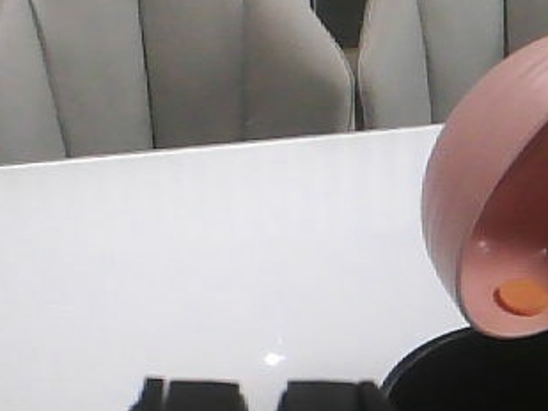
Operator: What distance separates the spot at pixel (412, 365) from the camera? Report lengths in millimeters.
Robot: 415 millimetres from the camera.
Operator: From the viewpoint of this shot, is the spot at pixel (300, 41) under 2000 millimetres away? (Y/N)
Robot: Y
Operator: Assess if the spot at pixel (252, 101) is at a larger distance from the camera than the bowl located at (520, 296). (Y/N)
Robot: Y
Operator: How far away does the spot at pixel (0, 32) sit from the point where this was shot? Report lengths in millimeters.
Robot: Looks like 1063 millimetres.
Operator: How far is the spot at pixel (408, 287) from me, looking through this camera? Report lengths in millimeters.
Robot: Estimated at 651 millimetres.
